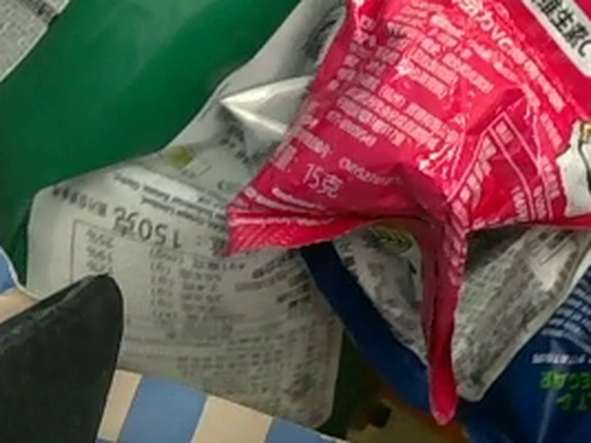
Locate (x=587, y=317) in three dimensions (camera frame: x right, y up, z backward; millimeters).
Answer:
(66, -22, -191)

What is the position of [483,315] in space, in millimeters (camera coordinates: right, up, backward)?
(43, -21, -196)

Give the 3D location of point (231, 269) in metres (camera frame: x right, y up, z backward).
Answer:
(-0.014, -0.011, -0.204)

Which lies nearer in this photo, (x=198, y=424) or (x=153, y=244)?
(x=198, y=424)

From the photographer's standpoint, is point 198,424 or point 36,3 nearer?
point 198,424

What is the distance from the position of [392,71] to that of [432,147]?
0.67 inches

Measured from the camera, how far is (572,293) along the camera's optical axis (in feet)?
0.624

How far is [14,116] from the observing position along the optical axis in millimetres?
201

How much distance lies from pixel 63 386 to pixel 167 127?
7.5cm

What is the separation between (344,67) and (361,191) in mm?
25

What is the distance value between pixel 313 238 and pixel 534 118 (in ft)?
0.166

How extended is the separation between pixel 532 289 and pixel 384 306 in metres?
0.033

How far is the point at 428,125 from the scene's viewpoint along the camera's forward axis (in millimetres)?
165

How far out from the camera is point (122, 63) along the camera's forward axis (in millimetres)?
186

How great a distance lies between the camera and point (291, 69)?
0.189m

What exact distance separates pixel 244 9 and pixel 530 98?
6.3cm

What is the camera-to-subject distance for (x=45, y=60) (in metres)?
0.195

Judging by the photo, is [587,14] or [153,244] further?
[153,244]

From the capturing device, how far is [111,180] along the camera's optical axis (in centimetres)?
19.7

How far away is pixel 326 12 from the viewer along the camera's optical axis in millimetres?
185

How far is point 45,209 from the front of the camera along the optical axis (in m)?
0.200
